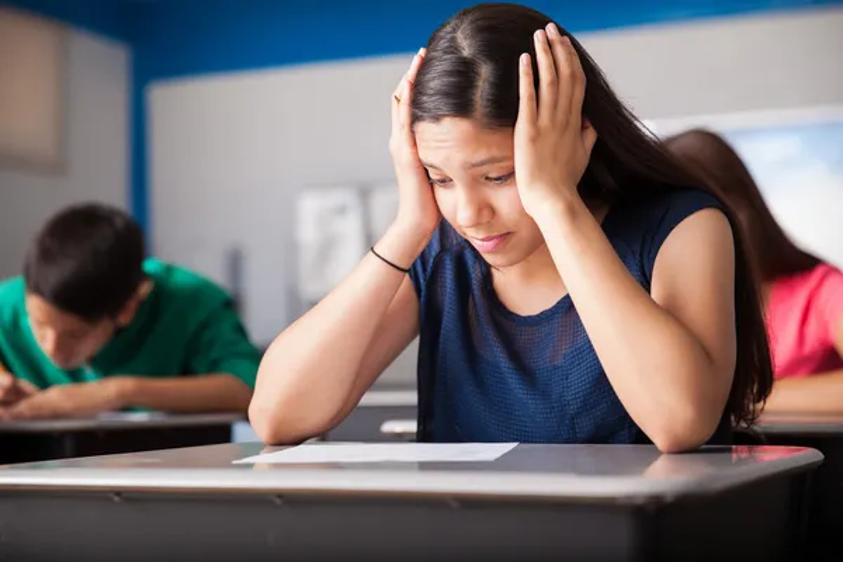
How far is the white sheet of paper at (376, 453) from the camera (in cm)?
105.0
